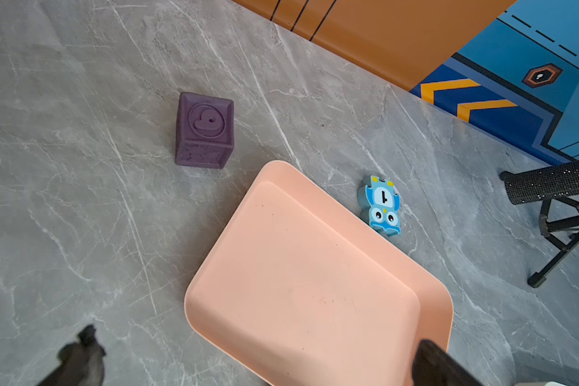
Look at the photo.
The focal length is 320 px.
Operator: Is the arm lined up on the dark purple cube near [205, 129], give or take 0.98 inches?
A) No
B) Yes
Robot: A
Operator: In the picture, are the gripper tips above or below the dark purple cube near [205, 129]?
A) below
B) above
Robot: A
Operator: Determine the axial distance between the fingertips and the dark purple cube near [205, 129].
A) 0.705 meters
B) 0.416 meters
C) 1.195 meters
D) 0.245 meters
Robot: D
